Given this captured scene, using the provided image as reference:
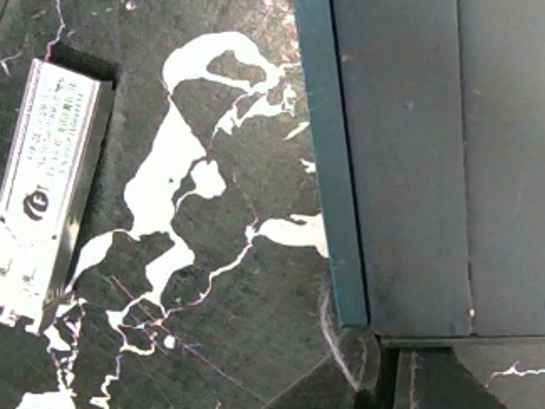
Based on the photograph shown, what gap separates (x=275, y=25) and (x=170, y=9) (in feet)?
0.065

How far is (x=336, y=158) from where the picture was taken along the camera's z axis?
10.2 cm

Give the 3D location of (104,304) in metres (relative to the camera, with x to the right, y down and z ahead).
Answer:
(-0.037, 0.023, 0.177)

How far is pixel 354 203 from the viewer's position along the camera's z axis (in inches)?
4.08

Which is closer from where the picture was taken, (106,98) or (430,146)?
(430,146)

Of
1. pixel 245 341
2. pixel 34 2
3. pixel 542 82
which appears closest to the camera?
pixel 542 82

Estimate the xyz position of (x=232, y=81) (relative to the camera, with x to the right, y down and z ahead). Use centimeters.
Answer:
(-0.7, -2.4, 14.6)

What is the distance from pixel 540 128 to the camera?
9.0 cm

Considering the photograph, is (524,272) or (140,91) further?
(140,91)

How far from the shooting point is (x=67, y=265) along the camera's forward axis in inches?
6.46

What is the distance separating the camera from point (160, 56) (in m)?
0.148

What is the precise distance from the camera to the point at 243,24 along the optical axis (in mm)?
141

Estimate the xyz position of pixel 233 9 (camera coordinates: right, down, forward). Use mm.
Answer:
(-6, -36, 140)

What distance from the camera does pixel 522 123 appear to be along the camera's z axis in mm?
91

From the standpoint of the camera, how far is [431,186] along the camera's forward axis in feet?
0.322

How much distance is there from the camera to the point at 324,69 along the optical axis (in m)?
0.097

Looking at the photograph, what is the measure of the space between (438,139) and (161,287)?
0.305 ft

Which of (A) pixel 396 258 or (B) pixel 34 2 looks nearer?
(A) pixel 396 258

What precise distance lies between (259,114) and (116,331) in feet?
0.218

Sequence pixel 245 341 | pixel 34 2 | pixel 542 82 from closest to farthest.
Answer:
pixel 542 82
pixel 34 2
pixel 245 341

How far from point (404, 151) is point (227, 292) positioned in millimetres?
80

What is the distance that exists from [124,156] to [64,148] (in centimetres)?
1.2
